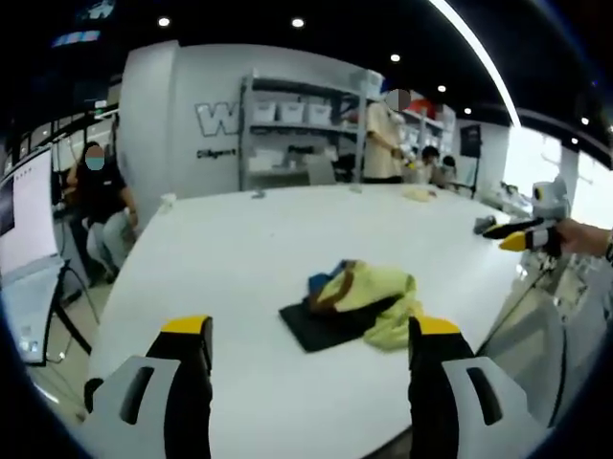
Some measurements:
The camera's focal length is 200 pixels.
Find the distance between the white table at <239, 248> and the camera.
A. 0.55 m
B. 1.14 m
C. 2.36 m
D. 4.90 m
A
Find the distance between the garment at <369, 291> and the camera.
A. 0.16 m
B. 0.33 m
B
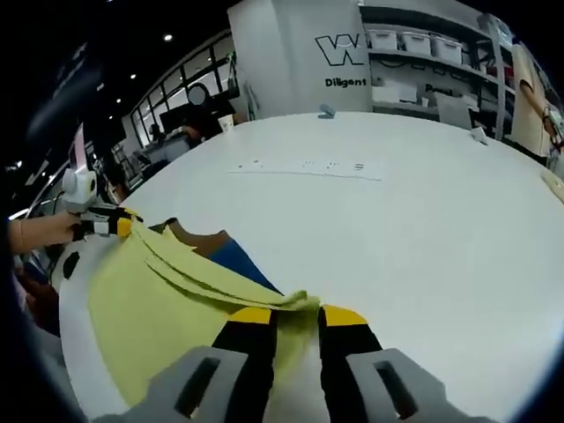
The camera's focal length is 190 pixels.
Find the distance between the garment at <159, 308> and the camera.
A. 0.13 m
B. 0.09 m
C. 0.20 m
A
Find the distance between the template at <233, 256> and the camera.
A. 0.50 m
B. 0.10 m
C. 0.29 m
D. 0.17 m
D
